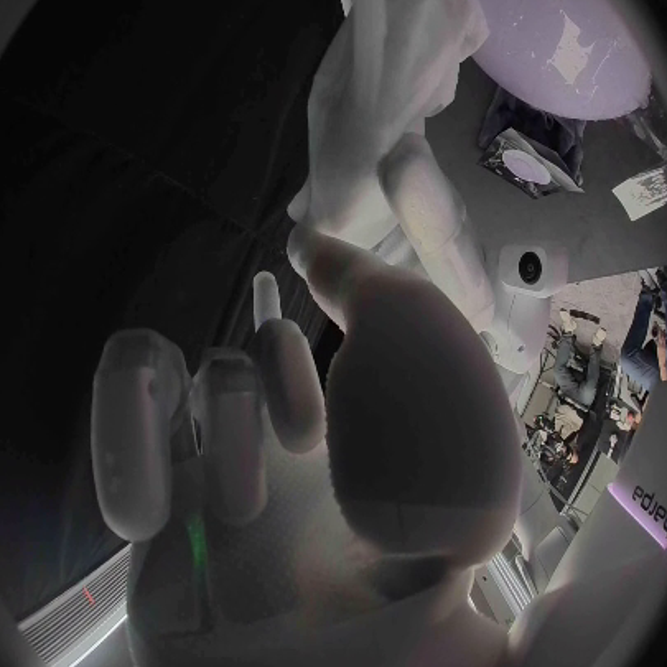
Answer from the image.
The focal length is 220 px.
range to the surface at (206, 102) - 13.2 in
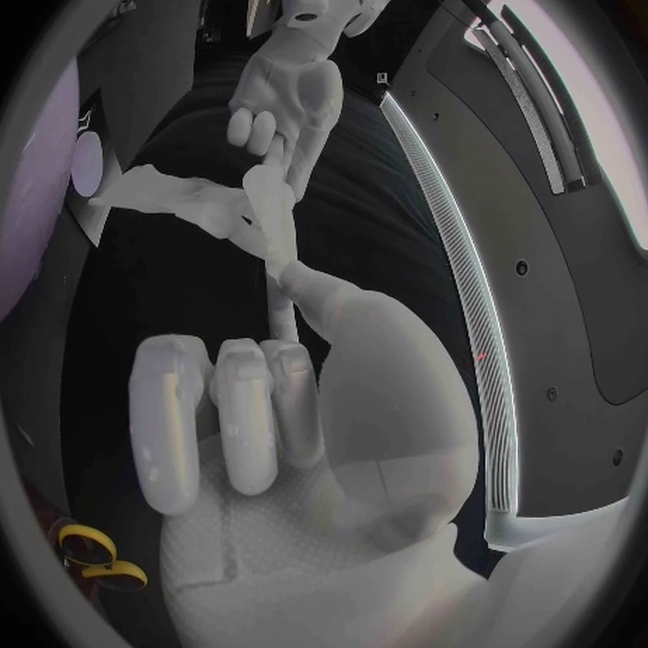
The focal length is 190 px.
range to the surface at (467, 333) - 40.3 in
